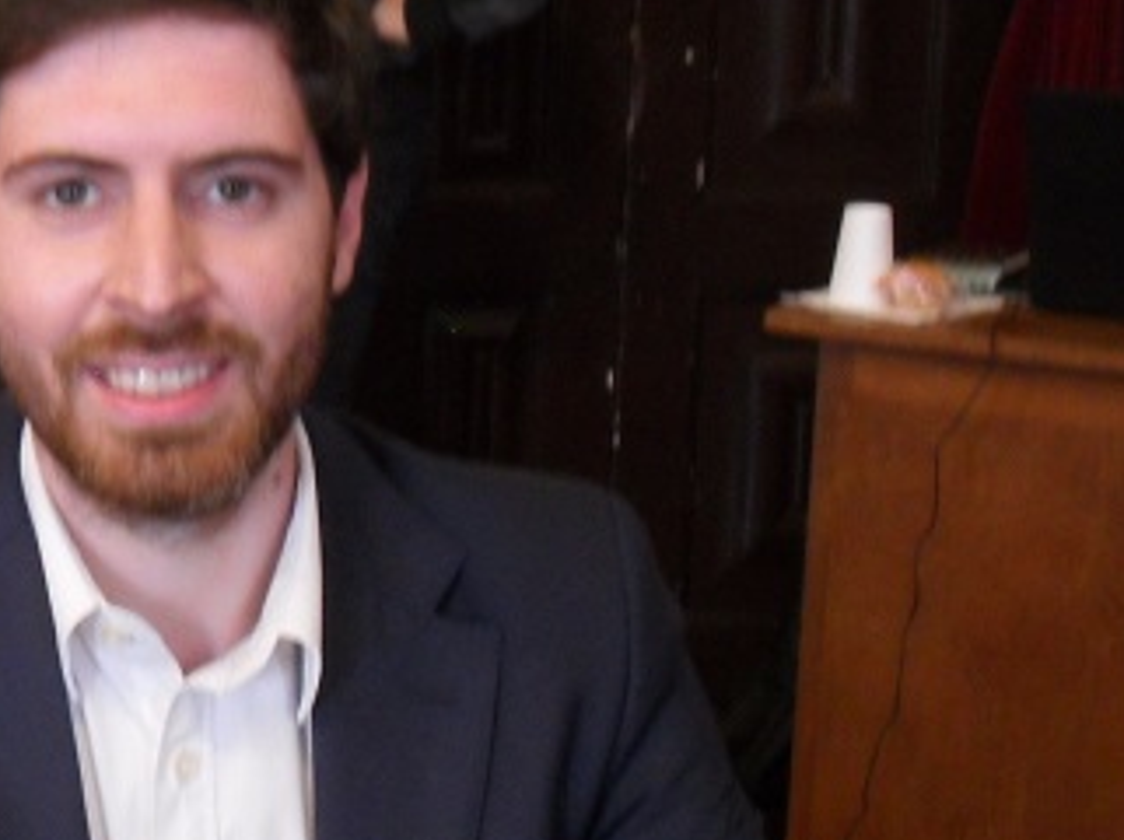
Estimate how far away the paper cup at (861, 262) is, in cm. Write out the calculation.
Opposite edges: (875, 201), (853, 310)
Actual size ≈ 11.1 cm
Size in pixels = √((875 - 853)² + (310 - 201)²) = 111 px
Focal length ≈ 4010 px
Distance = focal length · actual size / size in pixels = 4010 · 11.1 / 111 = 401.0 cm
